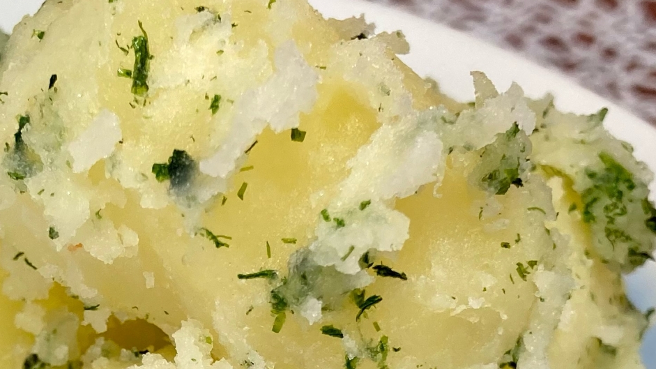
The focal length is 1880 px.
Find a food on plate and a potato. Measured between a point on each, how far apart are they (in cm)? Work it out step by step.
Food on plate: at (167, 365), depth ≈ 20.9 cm
Potato: at (263, 173), depth ≈ 19.9 cm
Difference across the image ≈ 2.3 cm
Depth difference = 20.9 − 19.9 = 1.0 cm
Distance = √(difference across the image² + depth difference²) = √(2.3² + 1.0²) = 2.5 cm
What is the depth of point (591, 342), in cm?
23.4
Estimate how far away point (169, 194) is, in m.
0.198
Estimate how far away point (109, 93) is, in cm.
20.0
